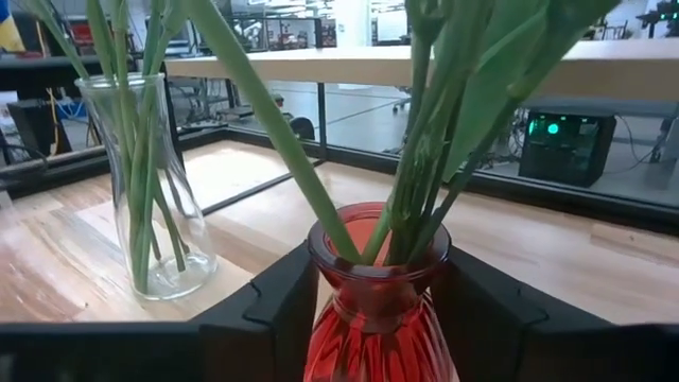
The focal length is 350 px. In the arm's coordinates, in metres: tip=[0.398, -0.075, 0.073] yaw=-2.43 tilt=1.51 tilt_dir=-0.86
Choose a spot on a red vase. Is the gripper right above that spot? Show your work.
Red vase: pixel (379, 302)
Going straight down, the gripper lands at: (373, 250)
Gap right in the image ~ -0.001 m
Gap up in the image ~ -0.026 m
Image right, in the arm's axes = (cos(yaw), sin(yaw)) = (cos(-2.43), sin(-2.43)) = (-0.757, -0.653)
Image up, in the arm's axes = (-sin(yaw), cos(yaw)) = (0.653, -0.757)
Move = gap right * image right + gap up * image up = -0.001 * (-0.757, -0.653) + (-0.026) * (0.653, -0.757) = (-0.016, 0.020) m
Goal = tip + move = (0.398, -0.075) + (-0.016, 0.020) = (0.382, -0.055) m
Distance to move = sqrt((-0.016)**2 + 0.020**2) = 0.026 m
Lined up (within 0.02 m)? 0.026 >= 0.02, so no
